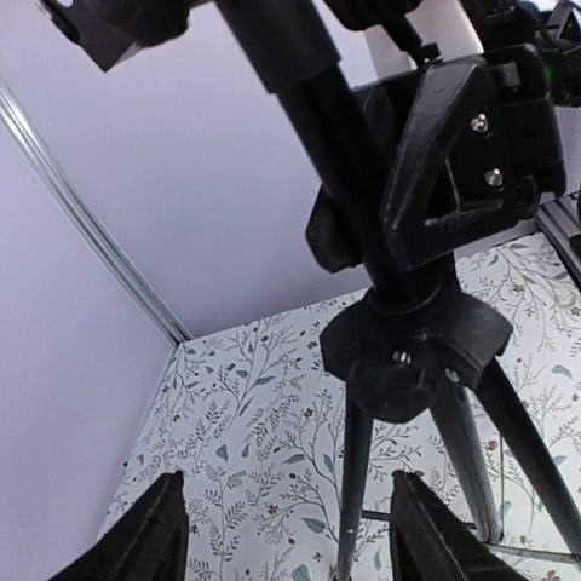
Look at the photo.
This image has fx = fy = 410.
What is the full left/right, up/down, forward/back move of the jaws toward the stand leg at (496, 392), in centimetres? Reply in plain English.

To get to the stand leg at (496, 392): 6.9 centimeters to the right, 0.3 centimeters up and 3.2 centimeters forward.

